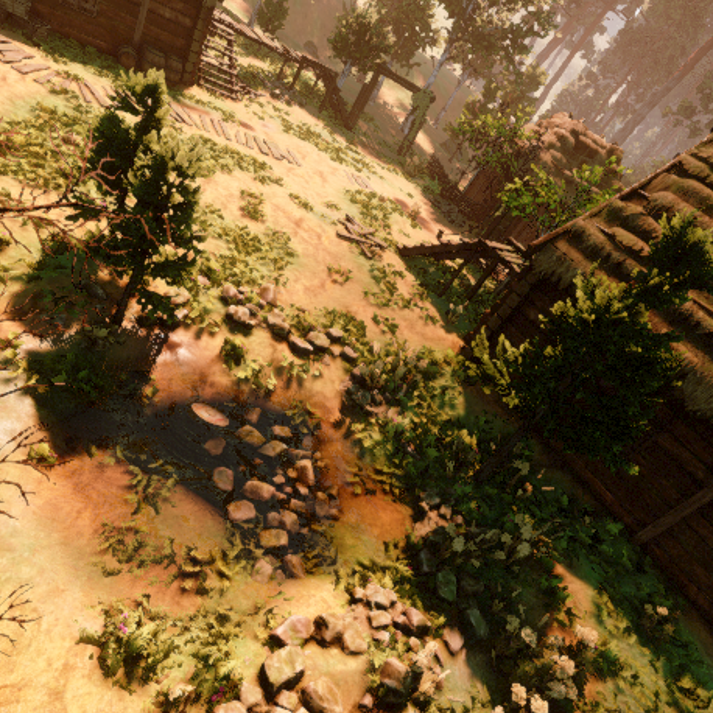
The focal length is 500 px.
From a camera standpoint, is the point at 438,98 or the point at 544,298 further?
the point at 438,98

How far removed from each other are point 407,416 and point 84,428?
6.70m

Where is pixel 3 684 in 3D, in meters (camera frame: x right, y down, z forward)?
(-3.59, 3.33, 4.84)

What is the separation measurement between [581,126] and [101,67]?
22.3m

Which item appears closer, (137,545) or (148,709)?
(148,709)

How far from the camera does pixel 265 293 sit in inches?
466

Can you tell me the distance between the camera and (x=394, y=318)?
14084mm

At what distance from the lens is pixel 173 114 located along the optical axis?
16450mm

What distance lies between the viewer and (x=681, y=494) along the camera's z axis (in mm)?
10317

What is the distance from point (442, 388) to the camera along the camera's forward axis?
12587mm

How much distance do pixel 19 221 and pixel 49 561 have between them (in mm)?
7020

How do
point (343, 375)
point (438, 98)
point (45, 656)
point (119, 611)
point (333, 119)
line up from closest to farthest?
point (45, 656) → point (119, 611) → point (343, 375) → point (333, 119) → point (438, 98)

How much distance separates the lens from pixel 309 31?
150 ft

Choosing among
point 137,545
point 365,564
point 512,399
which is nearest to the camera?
point 137,545

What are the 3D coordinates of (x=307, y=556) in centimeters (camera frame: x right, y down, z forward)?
(-85, 344, 840)

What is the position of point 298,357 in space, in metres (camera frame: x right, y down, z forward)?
(-1.36, 0.03, 11.47)

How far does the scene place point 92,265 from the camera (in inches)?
386

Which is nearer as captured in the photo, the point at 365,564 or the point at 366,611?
the point at 366,611

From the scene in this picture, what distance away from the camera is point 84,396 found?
27.0 feet

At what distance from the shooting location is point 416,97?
96.3 feet

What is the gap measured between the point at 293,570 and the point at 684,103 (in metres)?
60.9

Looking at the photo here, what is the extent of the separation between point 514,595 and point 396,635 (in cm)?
238

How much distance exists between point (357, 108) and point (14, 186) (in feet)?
75.3
